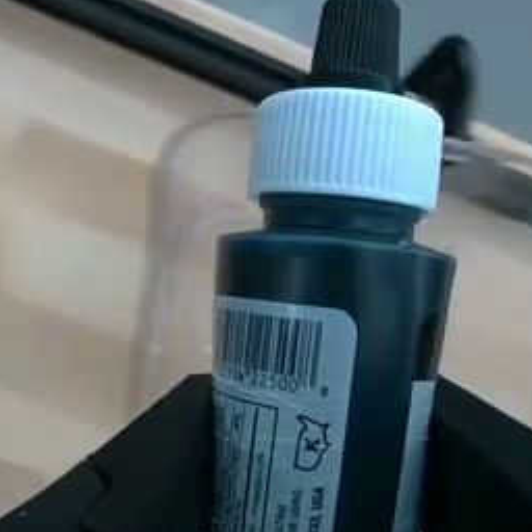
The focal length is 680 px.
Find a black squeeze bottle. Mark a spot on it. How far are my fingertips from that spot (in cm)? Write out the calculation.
Where the fingertips would meet: pixel (322, 411), depth ≈ 10.9 cm
Black squeeze bottle: pixel (333, 291), depth ≈ 8.3 cm
Ahead = object depth - fingertip depth = 8.3 - 10.9 = -2.6 cm
Right of the fingertips ≈ -0.1 cm
Down from the fingertips ≈ -1.9 cm
Straight-line distance = sqrt(ahead^2 + right^2 + down^2) = sqrt((-2.6)^2 + (-0.1)^2 + (-1.9)^2) = 3.2 cm
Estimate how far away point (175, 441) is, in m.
0.08
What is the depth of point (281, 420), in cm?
8.5
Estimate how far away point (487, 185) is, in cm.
37.1
